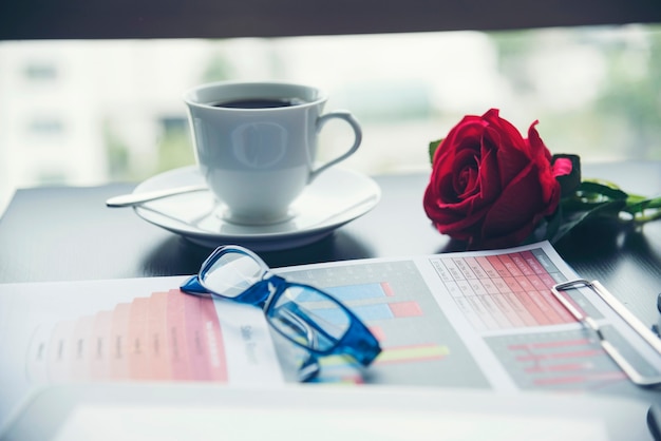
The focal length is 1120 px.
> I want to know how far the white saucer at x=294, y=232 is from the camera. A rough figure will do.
Around 69 centimetres.
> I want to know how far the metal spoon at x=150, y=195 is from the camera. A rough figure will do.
Around 75 centimetres.
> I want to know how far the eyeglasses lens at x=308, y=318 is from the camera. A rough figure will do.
Around 59 centimetres.
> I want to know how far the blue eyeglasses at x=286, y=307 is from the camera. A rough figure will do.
Around 60 centimetres.
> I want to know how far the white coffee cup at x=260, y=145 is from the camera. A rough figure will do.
Around 70 centimetres.
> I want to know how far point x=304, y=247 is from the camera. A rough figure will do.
Around 71 centimetres.
